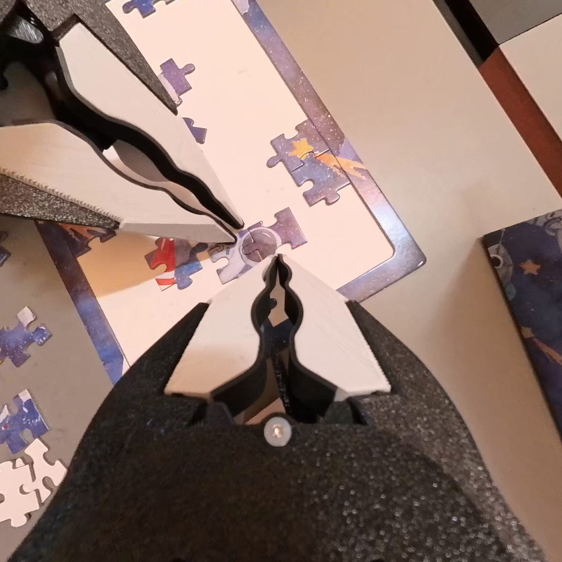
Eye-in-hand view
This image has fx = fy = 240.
does the point at x=489, y=426 exceed 0.3 metres in distance from the camera
True or false? false
What is the distance between the camera and the point at x=413, y=222? 0.155 metres
How far from the camera would you say the point at x=447, y=292 is? 0.150 metres
How far off is the point at x=18, y=52 from the point at x=489, y=426? 0.282 metres
Distance from camera to the point at x=152, y=364: does it exceed 0.04 metres? True or false? true
Distance of the point at x=447, y=292 relative to the point at x=46, y=531? 0.187 metres
depth of the point at x=46, y=531 0.042 metres
What's the depth to the point at x=18, y=52? 0.083 metres
